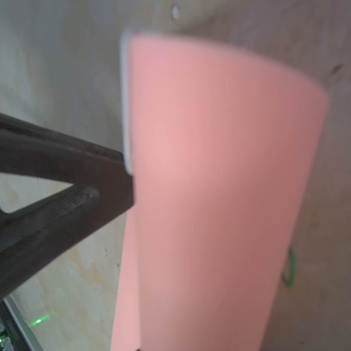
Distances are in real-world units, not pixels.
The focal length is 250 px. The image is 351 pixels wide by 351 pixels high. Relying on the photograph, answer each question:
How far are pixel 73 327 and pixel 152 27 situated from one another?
0.20m

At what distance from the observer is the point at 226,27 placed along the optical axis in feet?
0.27

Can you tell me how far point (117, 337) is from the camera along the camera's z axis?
151mm

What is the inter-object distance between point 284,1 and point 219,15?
0.067 feet

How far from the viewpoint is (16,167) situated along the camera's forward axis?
7.3cm

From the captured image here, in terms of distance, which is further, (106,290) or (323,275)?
(106,290)

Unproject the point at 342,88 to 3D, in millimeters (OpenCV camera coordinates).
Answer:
(41, -20, 62)

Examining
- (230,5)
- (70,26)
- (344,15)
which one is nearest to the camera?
(344,15)

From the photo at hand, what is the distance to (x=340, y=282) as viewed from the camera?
0.213ft

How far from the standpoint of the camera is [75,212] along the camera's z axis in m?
0.09

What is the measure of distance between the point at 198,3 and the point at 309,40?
0.04m

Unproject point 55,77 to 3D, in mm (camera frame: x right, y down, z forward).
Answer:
(-67, -51, 160)

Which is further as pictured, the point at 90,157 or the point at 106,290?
the point at 106,290

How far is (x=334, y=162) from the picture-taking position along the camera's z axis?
64 mm

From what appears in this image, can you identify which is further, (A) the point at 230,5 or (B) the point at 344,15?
(A) the point at 230,5

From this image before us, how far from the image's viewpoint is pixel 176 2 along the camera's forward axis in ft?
0.31

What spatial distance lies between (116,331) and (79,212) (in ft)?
0.33

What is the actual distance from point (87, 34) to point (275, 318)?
5.54 inches

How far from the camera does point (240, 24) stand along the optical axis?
0.08 m

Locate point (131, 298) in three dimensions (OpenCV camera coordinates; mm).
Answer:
(-24, 63, 134)

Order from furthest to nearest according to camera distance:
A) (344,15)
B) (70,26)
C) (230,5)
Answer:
1. (70,26)
2. (230,5)
3. (344,15)

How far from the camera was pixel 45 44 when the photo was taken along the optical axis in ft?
0.53
